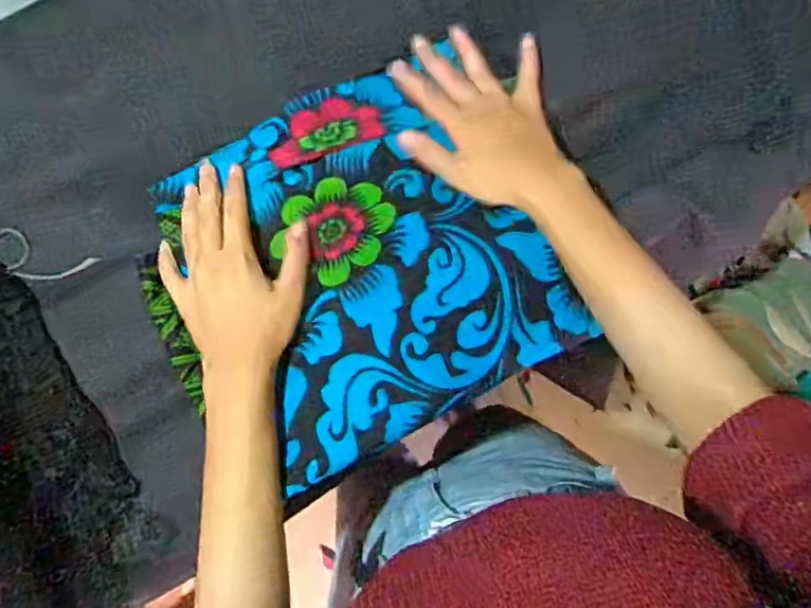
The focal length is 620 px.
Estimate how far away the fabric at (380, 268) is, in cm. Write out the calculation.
Opposite edges: (197, 410), (529, 217)
Physical size: about 29.0 cm
Size in pixels = sqrt((529 - 197)^2 + (410 - 217)^2) = 384 px
Distance = focal length * physical size / size in pixels = 620 * 29.0 / 384 = 46.8 cm
